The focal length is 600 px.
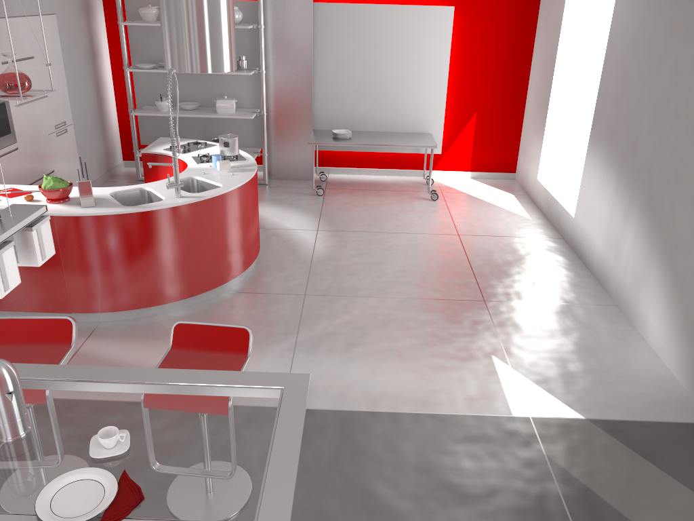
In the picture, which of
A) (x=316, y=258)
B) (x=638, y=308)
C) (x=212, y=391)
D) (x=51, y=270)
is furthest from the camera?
(x=316, y=258)

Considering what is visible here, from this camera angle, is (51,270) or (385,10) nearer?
(51,270)

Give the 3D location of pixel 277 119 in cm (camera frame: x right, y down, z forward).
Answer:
(-90, -182, 776)

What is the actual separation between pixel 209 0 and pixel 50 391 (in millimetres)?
3883

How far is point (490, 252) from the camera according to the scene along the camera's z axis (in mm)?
5969

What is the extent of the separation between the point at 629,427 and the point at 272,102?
18.8 ft

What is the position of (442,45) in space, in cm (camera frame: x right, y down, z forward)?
(117, -265, 742)

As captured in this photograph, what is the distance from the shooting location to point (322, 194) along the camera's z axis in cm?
748

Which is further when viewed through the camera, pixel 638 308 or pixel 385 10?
pixel 385 10

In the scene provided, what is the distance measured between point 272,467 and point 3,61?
5.33m

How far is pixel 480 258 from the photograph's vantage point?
19.1 feet

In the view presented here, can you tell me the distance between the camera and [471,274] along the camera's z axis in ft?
18.0

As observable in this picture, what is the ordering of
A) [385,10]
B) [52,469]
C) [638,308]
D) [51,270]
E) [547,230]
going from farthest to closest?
[385,10] → [547,230] → [638,308] → [51,270] → [52,469]

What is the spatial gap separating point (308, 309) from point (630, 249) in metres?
2.62

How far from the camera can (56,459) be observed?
72.0 inches

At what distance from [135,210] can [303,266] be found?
5.75 feet

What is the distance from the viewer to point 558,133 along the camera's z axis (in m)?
7.13

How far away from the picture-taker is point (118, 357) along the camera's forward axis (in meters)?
4.12

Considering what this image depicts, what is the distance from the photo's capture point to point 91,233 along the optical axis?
4.23 meters

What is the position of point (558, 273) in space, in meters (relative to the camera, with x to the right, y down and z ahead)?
(1.95, 0.12, 5.55)

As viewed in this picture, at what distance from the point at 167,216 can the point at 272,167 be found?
3764 mm

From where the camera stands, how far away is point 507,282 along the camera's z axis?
211 inches
